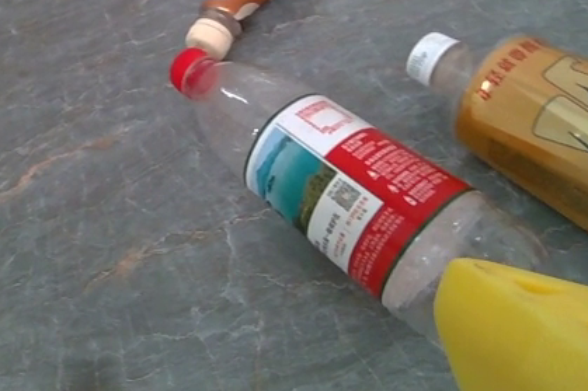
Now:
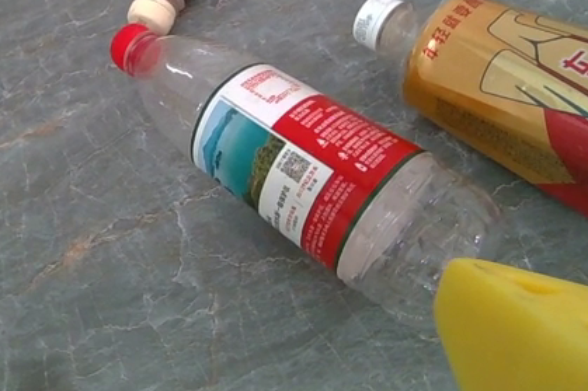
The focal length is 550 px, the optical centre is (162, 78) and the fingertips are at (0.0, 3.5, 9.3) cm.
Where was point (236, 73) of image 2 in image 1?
[291, 102]
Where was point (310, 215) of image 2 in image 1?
[359, 243]
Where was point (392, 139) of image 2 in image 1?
[442, 175]
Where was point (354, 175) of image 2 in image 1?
[403, 208]
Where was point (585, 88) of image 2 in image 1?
out of view
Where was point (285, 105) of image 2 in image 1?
[338, 136]
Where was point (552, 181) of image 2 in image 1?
out of view
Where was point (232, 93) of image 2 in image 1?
[287, 121]
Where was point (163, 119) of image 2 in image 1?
[217, 141]
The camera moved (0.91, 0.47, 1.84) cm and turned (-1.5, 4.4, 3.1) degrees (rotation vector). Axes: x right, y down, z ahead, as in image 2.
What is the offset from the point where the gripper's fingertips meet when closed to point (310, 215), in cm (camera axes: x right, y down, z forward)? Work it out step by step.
In image 1: (359, 243)
Lens distortion: small
Without the rotation = (359, 243) rotated by (1.5, -4.4, -3.1) degrees = (319, 214)
Shift in x = 319 - 310 = 9 px, too small to triangulate
Estimated depth ~ 22.5 cm
Right of the camera = (x - centre x) * depth / focal length = (310 - 162) * 22.5 / 550 = 6.1 cm
Down from the camera = (y - centre y) * depth / focal length = (215 - 78) * 22.5 / 550 = 5.6 cm
From the fingertips = (right, down, depth) - fingertips = (6.1, 5.6, 22.5) - (0.0, 3.5, 9.3) = (6.1, 2.1, 13.2) cm
Is that point where the fingertips would close? no
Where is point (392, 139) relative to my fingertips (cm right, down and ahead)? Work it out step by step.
In image 1: (442, 175)
Lens distortion: small
Without the rotation = (442, 175) rotated by (1.5, -4.4, -3.1) degrees = (394, 144)
Shift in y = 144 - 139 = 5 px, too small to triangulate
Estimated depth ~ 23.1 cm
Right of the camera = (x - centre x) * depth / focal length = (392 - 162) * 23.1 / 550 = 9.7 cm
Down from the camera = (y - centre y) * depth / focal length = (139 - 78) * 23.1 / 550 = 2.6 cm
From the fingertips = (right, down, depth) - fingertips = (9.7, 2.6, 23.1) - (0.0, 3.5, 9.3) = (9.7, -0.9, 13.8) cm
Is that point where the fingertips would close? no
